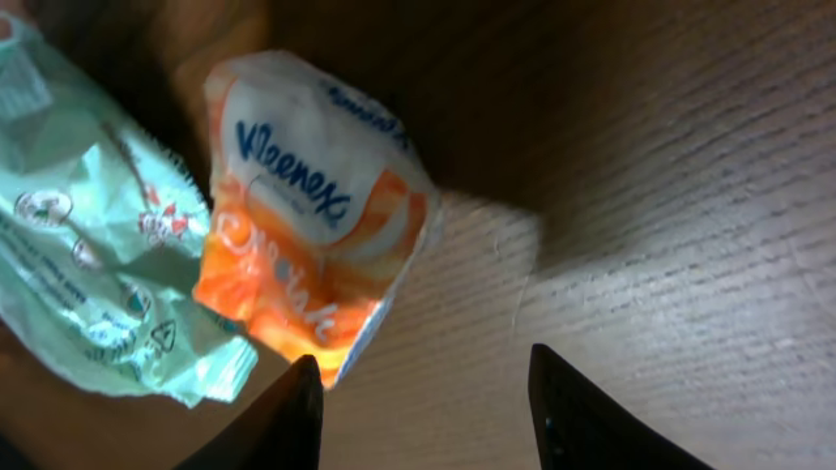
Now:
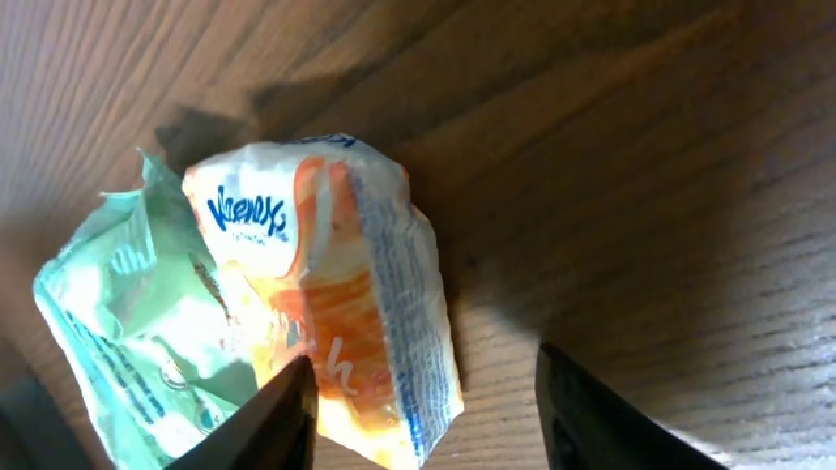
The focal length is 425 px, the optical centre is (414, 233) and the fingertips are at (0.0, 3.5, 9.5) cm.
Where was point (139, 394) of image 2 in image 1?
[50, 279]
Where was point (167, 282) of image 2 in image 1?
[65, 129]
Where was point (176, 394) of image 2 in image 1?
[96, 280]
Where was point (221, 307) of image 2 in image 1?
[135, 179]
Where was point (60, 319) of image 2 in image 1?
out of view
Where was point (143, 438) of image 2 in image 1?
[63, 332]
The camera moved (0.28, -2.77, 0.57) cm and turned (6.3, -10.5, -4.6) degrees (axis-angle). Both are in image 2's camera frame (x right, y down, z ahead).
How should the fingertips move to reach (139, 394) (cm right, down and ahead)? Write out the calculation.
Match in image 1: (50, 279)
Lens distortion: small
Corrected for the turn = (50, 279) rotated by (-6.3, 10.5, 4.6) degrees = (160, 295)
Shift in y = 295 - 394 = -99 px
Pixels from centre = 295 - 233 = 62 px
Depth = (focal length * move down - pixels from centre * move ahead) / shift = (425 * (-2.77) - 62 * 0.57) / (-99) = (-1177.25 - 35.34) / (-99) = -1212.59 / (-99) = 12.2 cm
Right of the camera = (x - centre x) * depth / focal length = (139 - 414) * 12.2 / 425 = -7.9 cm
Down from the camera = (y - centre y) * depth / focal length = (394 - 233) * 12.2 / 425 = 4.6 cm
From the fingertips = (right, down, depth) - fingertips = (-7.9, 4.6, 12.2) - (0.0, 3.5, 9.5) = (-7.9, 1.1, 2.7) cm
Would the fingertips close on that exact spot? no
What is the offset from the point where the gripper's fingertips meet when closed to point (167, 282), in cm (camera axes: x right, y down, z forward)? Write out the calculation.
Match in image 1: (65, 129)
Lens distortion: small
Corrected for the turn = (65, 129) rotated by (-6.3, 10.5, 4.6) degrees = (191, 166)
Shift in y = 166 - 282 = -116 px
Pixels from centre = 166 - 233 = -67 px
Depth = (focal length * move down - pixels from centre * move ahead) / shift = (425 * (-2.77) - (-67) * 0.57) / (-116) = (-1177.25 - (-38.19)) / (-116) = -1139.06 / (-116) = 9.8 cm
Right of the camera = (x - centre x) * depth / focal length = (167 - 414) * 9.8 / 425 = -5.7 cm
Down from the camera = (y - centre y) * depth / focal length = (282 - 233) * 9.8 / 425 = 1.1 cm
From the fingertips = (right, down, depth) - fingertips = (-5.7, 1.1, 9.8) - (0.0, 3.5, 9.5) = (-5.7, -2.4, 0.3) cm
Would the fingertips close on that exact spot? no
